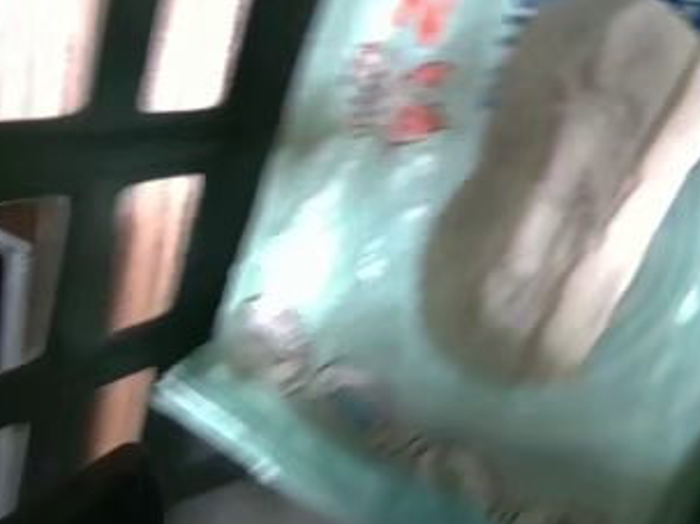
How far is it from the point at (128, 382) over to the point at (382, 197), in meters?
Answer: 0.053
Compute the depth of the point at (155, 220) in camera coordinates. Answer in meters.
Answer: 0.110
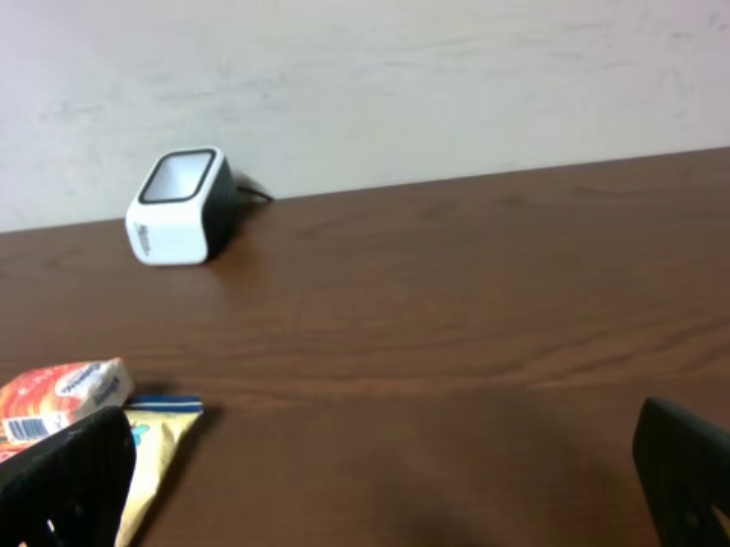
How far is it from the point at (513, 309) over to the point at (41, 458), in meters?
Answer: 0.339
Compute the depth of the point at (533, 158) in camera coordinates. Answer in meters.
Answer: 0.570
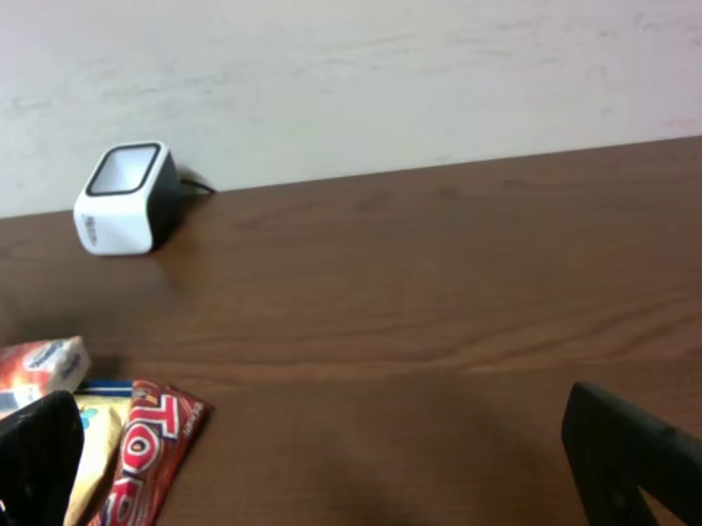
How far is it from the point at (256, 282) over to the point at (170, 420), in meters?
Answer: 0.171
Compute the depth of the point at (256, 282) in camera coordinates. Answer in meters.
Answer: 0.426
